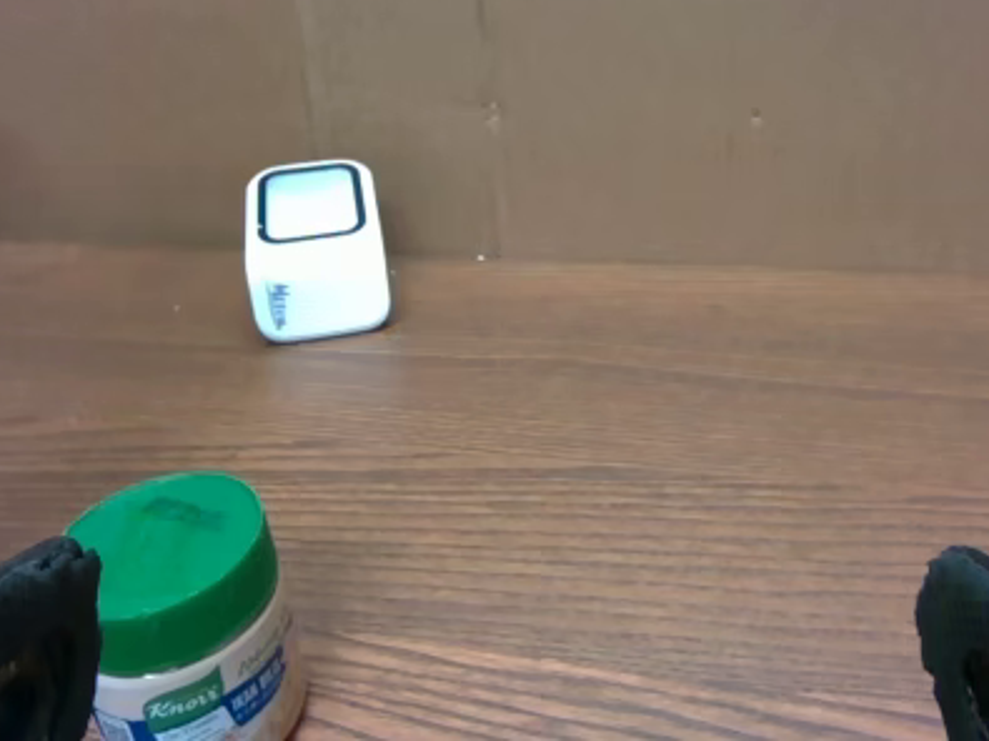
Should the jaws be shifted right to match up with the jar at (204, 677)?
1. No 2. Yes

1

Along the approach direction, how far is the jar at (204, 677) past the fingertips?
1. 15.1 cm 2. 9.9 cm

2

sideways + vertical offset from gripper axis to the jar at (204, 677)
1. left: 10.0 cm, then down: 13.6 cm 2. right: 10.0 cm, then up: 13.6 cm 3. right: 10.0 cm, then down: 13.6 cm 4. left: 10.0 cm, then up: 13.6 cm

1

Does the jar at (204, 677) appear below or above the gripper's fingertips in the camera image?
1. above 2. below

2

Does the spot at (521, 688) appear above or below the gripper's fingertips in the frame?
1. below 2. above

1

